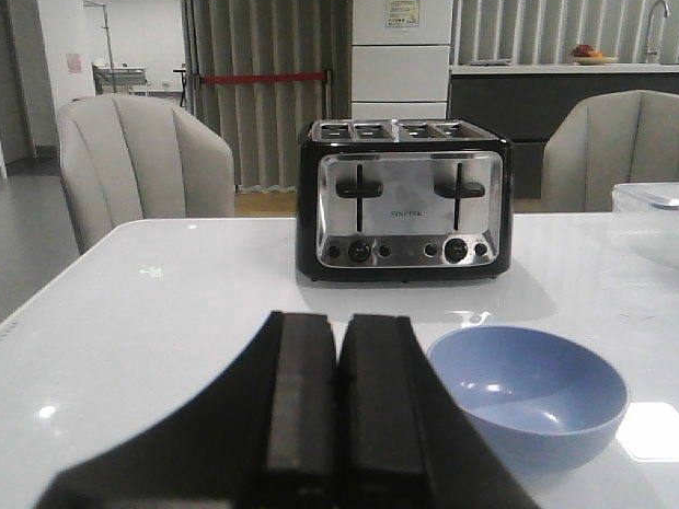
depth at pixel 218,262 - 74 centimeters
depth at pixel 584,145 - 166 centimeters
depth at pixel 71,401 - 45 centimeters
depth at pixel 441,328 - 56 centimeters
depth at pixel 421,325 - 56 centimeters
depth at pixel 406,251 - 64 centimeters
